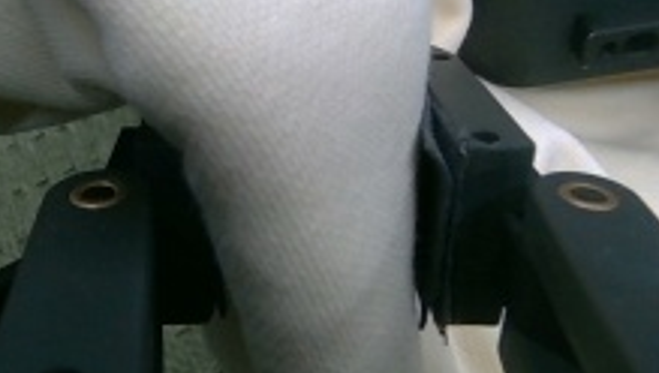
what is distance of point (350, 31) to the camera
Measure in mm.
69
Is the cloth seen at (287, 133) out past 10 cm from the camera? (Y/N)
N
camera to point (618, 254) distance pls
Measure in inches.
2.8
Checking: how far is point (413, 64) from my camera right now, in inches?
3.1
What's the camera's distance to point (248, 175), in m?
0.070
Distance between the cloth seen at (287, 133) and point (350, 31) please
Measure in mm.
13
